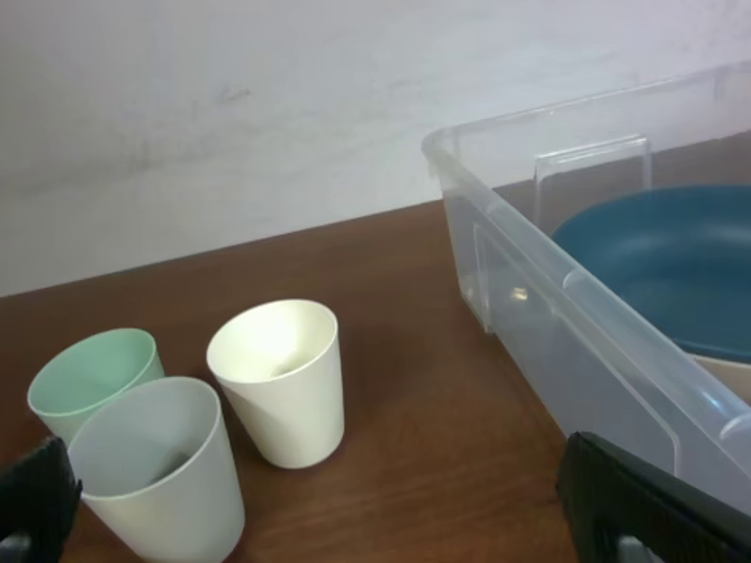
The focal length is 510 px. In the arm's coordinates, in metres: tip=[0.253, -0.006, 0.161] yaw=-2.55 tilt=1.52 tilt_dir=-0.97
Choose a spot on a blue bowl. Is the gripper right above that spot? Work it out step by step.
Blue bowl: at (704, 251)
Spot straight below the gripper: below the picture
Error right in the picture ≈ 0.264 m
Error up in the picture ≈ 0.277 m
Picture right, in the arm's axes = (cos(yaw), sin(yaw)) = (cos(-2.55), sin(-2.55)) = (-0.830, -0.558)
Picture up, in the arm's axes = (-sin(yaw), cos(yaw)) = (0.558, -0.830)
Move = error right × picture right + error up × picture up = 0.264 × (-0.830, -0.558) + 0.277 × (0.558, -0.830) = (-0.065, -0.377) m
New position = tip + move = (0.253, -0.006) + (-0.065, -0.377) = (0.188, -0.383) m
Length of the move = √((-0.065)² + (-0.377)²) = 0.383 m
Lined up (within 0.02 m)? 0.383 ≥ 0.02, so no
